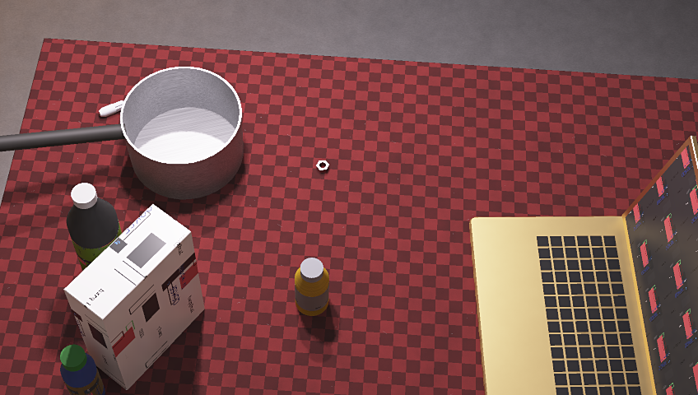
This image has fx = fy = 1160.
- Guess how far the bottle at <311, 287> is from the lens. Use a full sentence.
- The camera depth at the bottle at <311, 287> is 1.51 m.
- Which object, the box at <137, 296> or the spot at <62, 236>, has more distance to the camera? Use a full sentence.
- In this photo, of the box at <137, 296> and the spot at <62, 236>, the more distant one is the spot at <62, 236>.
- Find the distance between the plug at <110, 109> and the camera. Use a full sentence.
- Measured from the camera, the plug at <110, 109> is 1.73 m away.
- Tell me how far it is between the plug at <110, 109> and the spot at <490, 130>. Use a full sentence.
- The plug at <110, 109> and the spot at <490, 130> sit about 0.57 m from each other.
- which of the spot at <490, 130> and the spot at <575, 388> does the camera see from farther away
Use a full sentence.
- As for the spot at <490, 130> and the spot at <575, 388>, the farther away is the spot at <490, 130>.
